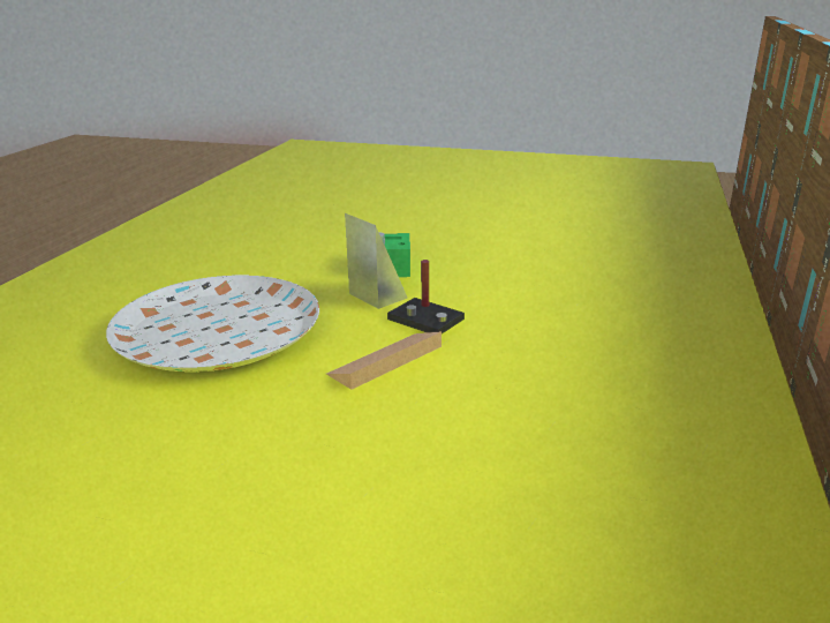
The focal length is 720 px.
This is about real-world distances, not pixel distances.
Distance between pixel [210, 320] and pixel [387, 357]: 11.2 inches
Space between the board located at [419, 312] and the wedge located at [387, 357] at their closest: 0.5 inches
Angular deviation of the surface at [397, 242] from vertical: 89 degrees
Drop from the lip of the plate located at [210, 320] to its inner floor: 0.8 inches
